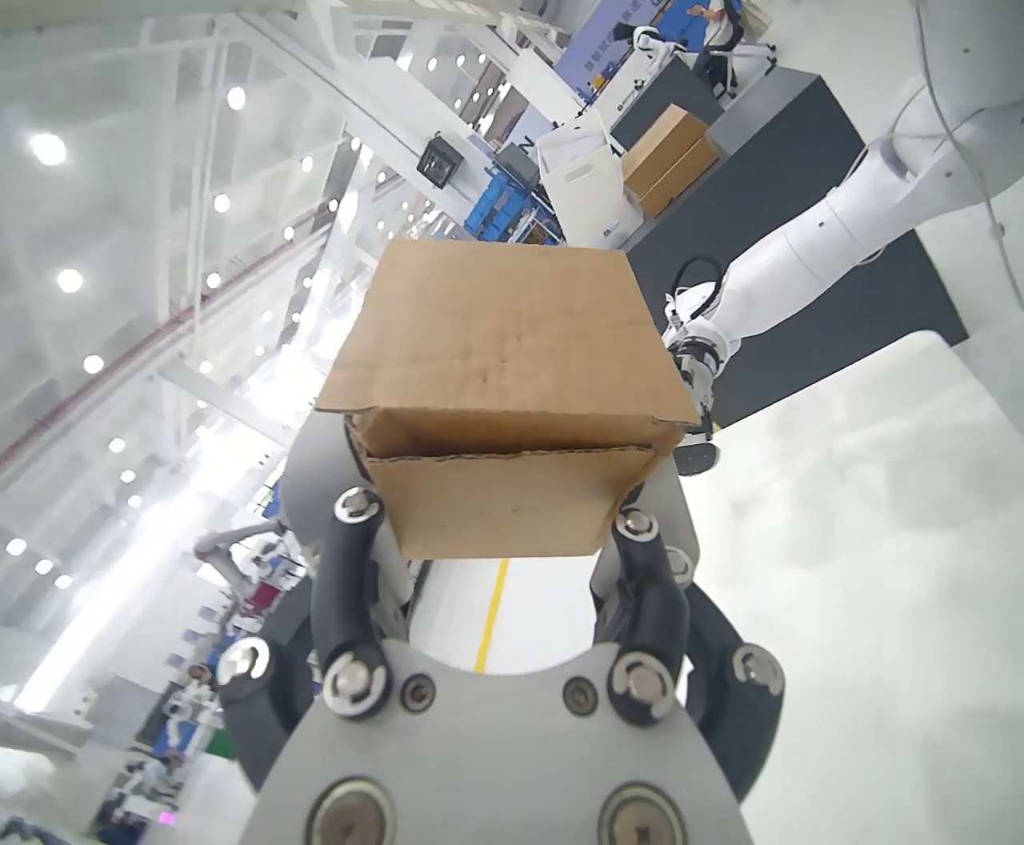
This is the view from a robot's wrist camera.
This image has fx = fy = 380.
how wide is the box at pixel column 506, row 388, more than 100 millimetres?
=> no
I want to know how far the brown cardboard carton at pixel column 677, row 130 is from the camera. I need it in mm.
=> 908 millimetres
Distance from the brown cardboard carton at pixel column 677, row 130 to the box at pixel column 506, row 388, in mm?
=> 1183 millimetres
